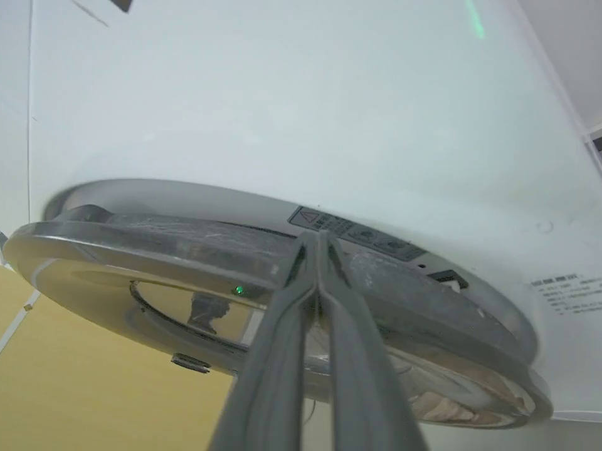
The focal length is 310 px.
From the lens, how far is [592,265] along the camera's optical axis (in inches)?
5.09

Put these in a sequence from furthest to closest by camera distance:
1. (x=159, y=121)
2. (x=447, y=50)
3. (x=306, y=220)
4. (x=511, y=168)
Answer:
(x=306, y=220) > (x=159, y=121) > (x=511, y=168) > (x=447, y=50)

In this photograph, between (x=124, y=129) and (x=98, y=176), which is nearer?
(x=124, y=129)

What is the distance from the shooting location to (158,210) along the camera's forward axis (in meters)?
0.175

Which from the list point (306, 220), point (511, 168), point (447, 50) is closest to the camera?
point (447, 50)

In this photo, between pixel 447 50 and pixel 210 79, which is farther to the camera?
pixel 210 79

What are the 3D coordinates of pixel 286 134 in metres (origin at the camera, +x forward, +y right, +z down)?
(0.112, -0.005, -0.033)

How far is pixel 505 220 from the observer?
12.0 cm

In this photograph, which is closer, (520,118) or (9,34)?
(520,118)

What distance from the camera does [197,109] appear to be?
11.3 centimetres

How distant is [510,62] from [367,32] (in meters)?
0.037

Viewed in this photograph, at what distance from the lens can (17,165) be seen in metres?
0.187

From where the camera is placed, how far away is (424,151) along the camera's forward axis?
0.103 m

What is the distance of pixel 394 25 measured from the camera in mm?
74

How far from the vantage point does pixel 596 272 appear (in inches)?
5.20

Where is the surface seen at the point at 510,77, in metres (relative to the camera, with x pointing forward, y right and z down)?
(0.077, 0.055, -0.039)

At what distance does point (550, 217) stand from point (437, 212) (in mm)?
41

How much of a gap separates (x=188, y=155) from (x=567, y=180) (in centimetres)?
14.4

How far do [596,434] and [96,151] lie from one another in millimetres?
687

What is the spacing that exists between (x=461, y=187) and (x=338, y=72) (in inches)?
2.44

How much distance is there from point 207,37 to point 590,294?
0.203 m

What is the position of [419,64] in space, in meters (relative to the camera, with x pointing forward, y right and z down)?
(0.080, 0.032, -0.043)

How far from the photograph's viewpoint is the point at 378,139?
0.104m
